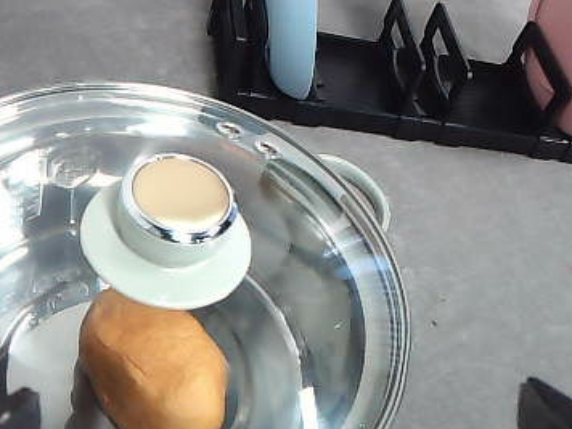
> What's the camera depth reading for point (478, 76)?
29.9 in
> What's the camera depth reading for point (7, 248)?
15.3 in
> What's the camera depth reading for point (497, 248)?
24.3 in
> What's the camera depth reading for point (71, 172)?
15.5 in
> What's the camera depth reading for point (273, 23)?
21.7 in
